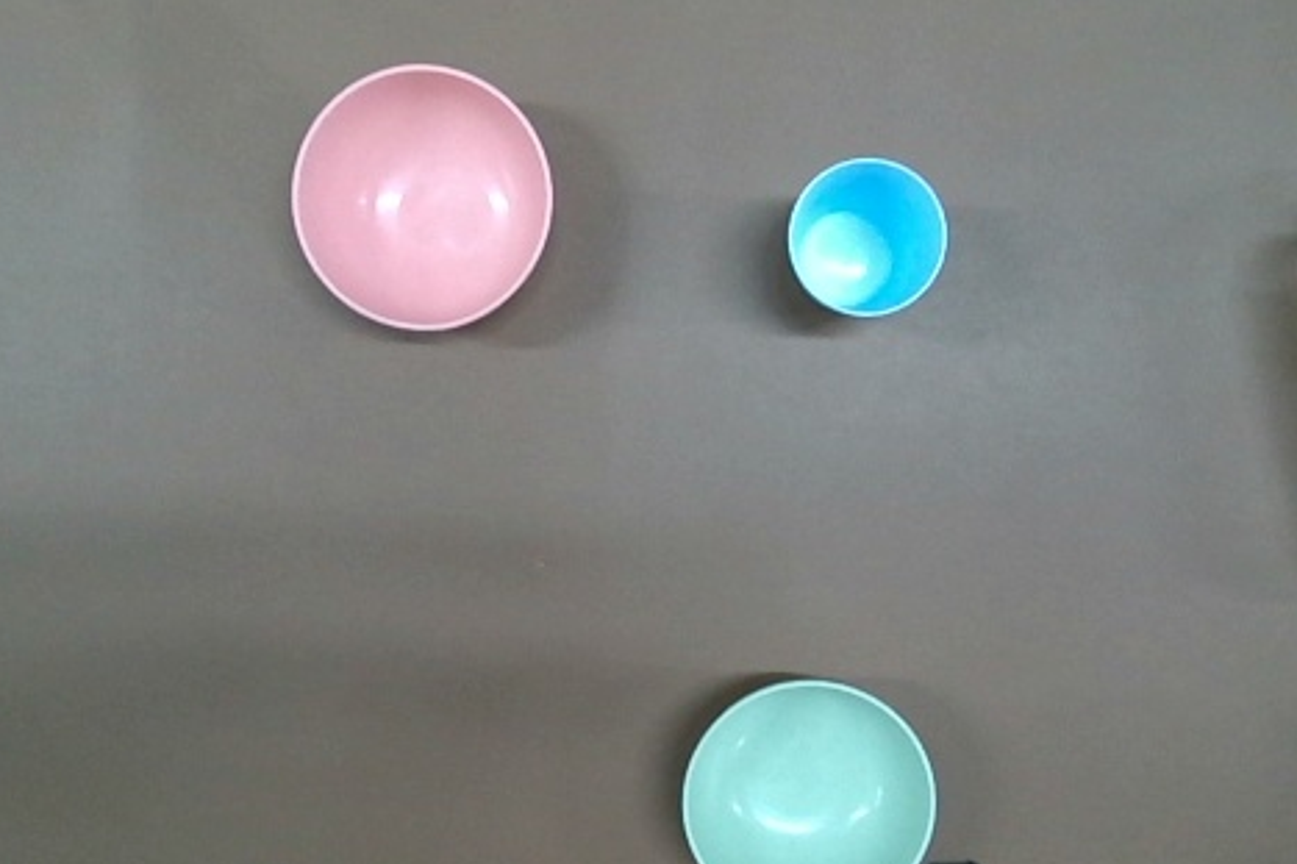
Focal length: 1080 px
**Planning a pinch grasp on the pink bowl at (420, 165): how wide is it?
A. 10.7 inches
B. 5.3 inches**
B

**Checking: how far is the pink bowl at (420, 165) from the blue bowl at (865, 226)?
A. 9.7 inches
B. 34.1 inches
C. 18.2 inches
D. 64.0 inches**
A

